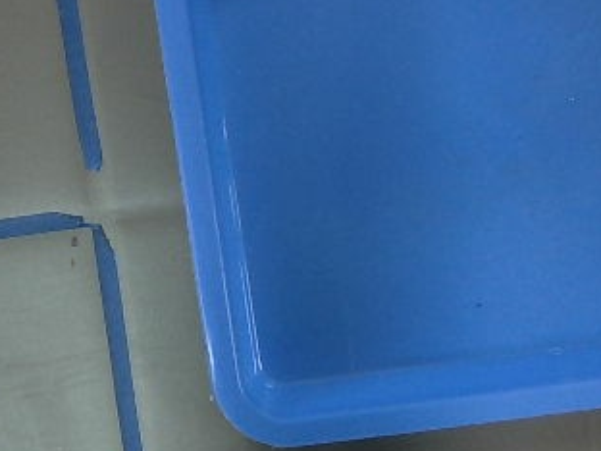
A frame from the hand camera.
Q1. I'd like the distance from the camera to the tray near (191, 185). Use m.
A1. ~0.415 metres

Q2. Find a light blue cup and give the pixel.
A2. not in frame

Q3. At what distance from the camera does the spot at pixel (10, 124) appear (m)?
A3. ~0.439 metres

